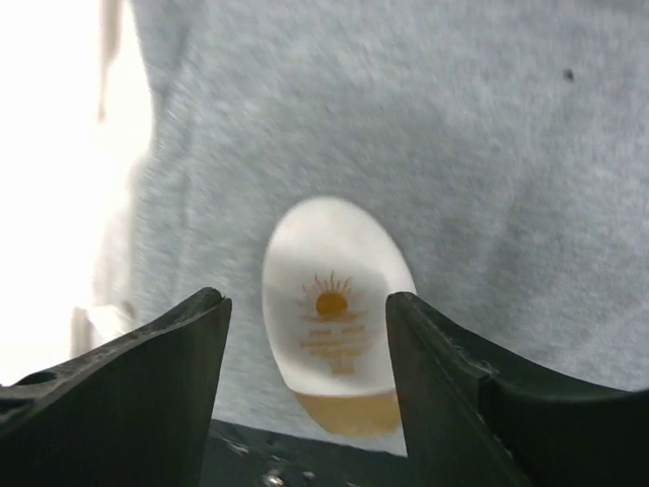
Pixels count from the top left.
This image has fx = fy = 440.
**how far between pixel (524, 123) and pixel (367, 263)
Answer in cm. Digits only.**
7.4

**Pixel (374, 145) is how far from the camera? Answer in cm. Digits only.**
16.0

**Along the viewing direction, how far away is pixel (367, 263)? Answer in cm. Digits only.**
17.0

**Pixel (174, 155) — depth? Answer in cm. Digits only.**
16.8

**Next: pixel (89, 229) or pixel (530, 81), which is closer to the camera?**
pixel (530, 81)

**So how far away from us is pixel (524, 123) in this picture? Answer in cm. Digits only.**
15.3

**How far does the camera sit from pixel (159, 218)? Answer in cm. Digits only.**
17.8

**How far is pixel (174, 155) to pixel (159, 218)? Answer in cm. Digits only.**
2.7

